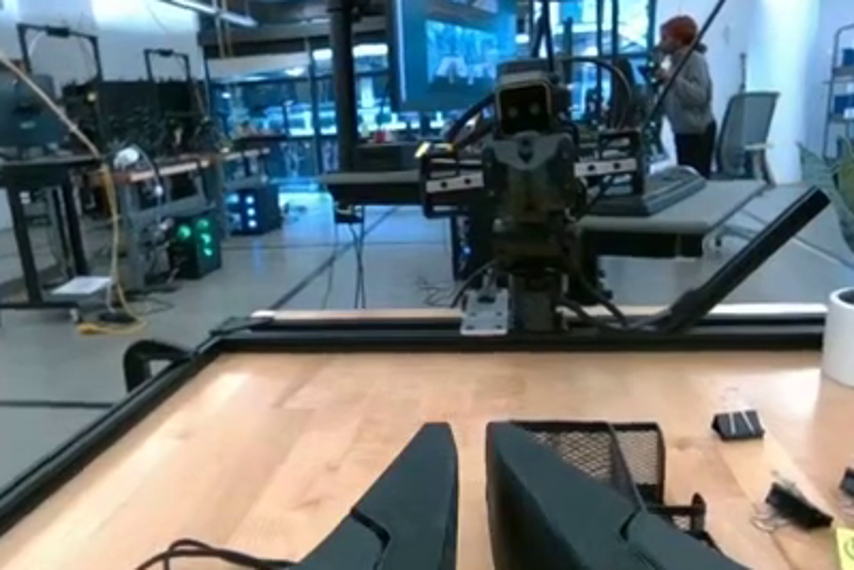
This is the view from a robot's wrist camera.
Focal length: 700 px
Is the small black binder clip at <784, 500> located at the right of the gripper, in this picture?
yep
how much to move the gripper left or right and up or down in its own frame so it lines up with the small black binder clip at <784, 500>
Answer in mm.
234 mm right, then 198 mm down
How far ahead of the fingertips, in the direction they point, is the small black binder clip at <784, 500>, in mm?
about 277 mm
